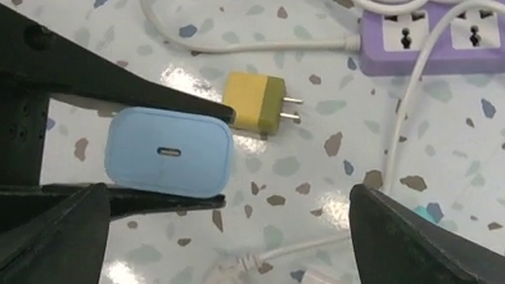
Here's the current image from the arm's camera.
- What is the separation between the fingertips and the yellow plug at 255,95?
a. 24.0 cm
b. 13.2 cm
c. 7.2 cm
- a
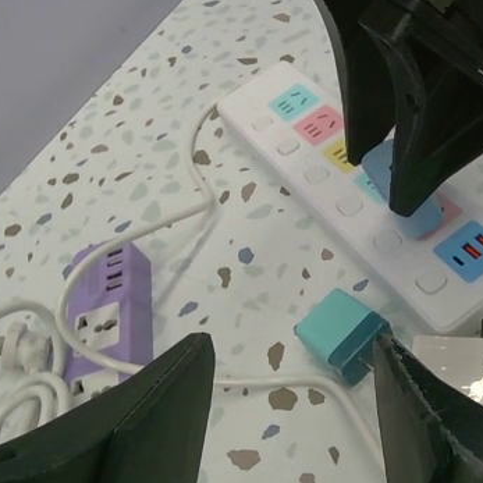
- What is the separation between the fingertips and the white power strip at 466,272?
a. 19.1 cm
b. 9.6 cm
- a
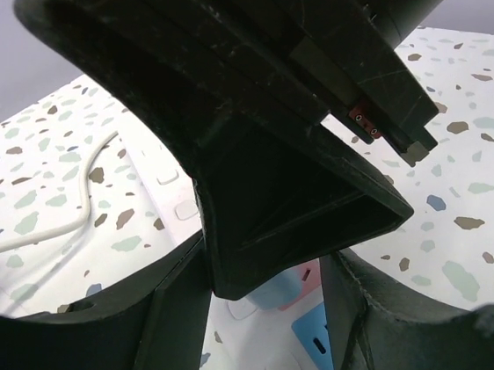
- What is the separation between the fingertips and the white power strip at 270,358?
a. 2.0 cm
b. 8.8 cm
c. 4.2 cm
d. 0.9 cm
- b
